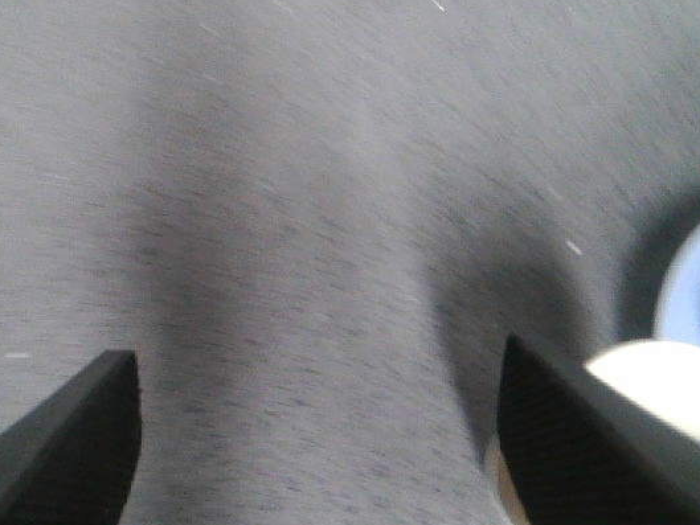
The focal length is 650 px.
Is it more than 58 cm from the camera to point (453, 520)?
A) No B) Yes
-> A)
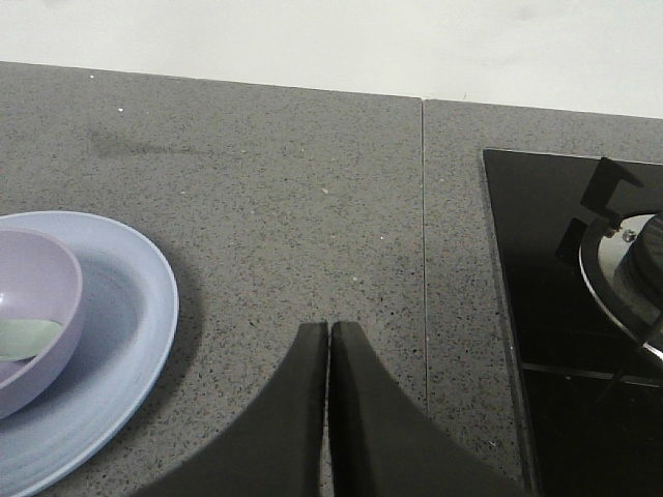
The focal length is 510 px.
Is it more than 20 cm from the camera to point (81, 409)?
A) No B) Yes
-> B)
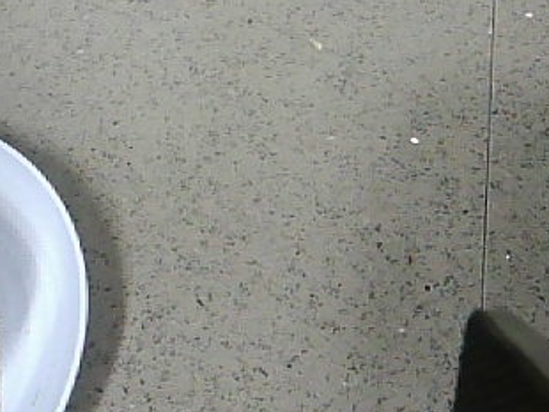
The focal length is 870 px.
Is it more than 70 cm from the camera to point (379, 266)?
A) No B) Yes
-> A)
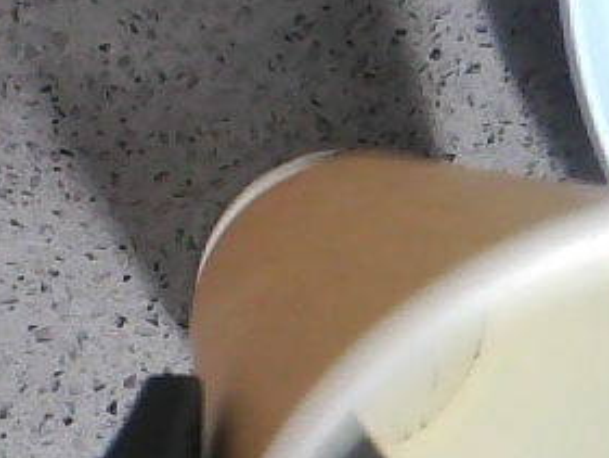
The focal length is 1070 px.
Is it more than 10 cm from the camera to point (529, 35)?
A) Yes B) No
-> A)
